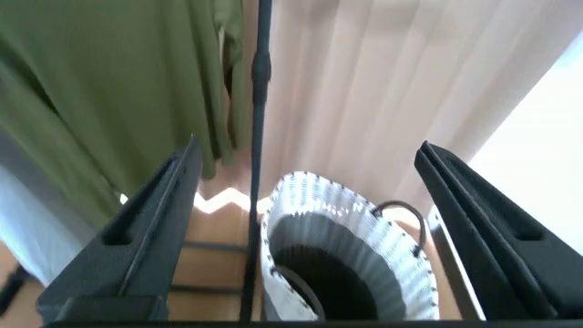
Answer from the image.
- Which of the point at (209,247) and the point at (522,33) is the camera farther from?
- the point at (209,247)
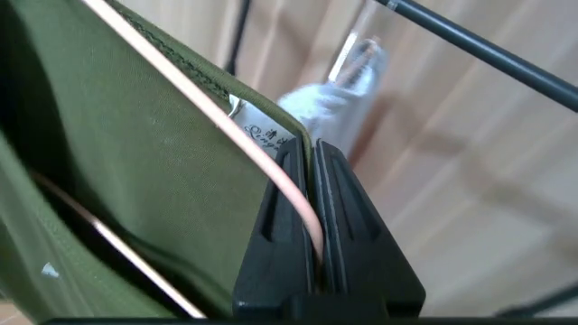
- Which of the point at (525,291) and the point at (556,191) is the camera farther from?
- the point at (525,291)
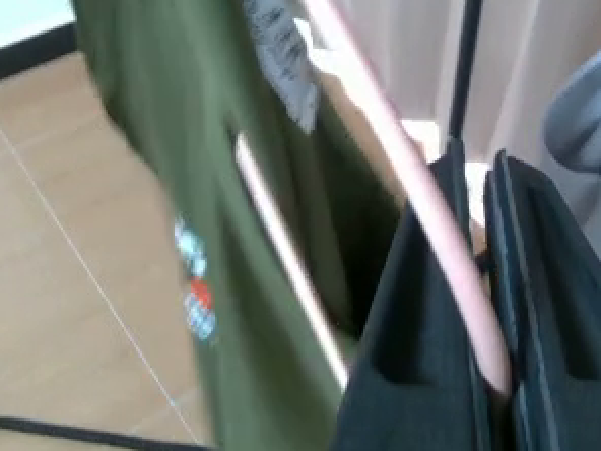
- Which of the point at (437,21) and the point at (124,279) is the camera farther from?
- the point at (124,279)
